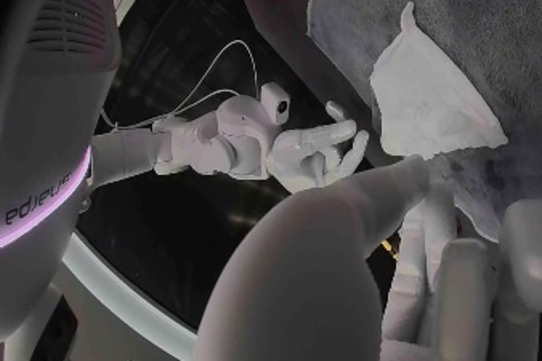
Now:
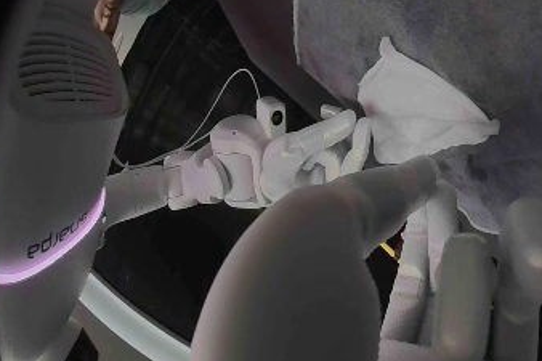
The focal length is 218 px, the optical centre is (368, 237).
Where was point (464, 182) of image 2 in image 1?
[476, 186]
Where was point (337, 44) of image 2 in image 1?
[358, 16]
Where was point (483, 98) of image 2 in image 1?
[522, 104]
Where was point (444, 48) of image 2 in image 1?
[489, 41]
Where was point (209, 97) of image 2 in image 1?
[208, 62]
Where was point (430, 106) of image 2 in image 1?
[456, 101]
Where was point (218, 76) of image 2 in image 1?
[220, 41]
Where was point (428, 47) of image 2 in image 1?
[470, 36]
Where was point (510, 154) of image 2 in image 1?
[538, 169]
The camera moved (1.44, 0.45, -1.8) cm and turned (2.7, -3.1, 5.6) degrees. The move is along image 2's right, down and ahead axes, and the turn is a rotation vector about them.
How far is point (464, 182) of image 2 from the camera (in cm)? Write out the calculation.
In image 1: (476, 186)
Lens distortion: too large to triangulate
Estimated depth ≈ 21.5 cm
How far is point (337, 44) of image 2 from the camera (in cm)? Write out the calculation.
In image 1: (358, 16)
Lens distortion: too large to triangulate
Estimated depth ≈ 17.2 cm
